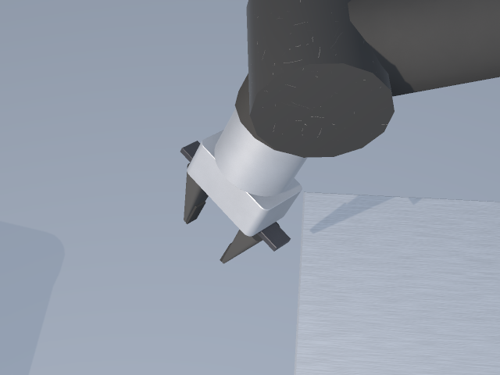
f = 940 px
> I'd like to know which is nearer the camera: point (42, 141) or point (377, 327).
point (377, 327)
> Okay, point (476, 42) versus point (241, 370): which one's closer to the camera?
point (476, 42)
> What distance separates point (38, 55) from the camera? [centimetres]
222
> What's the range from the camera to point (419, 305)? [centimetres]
100
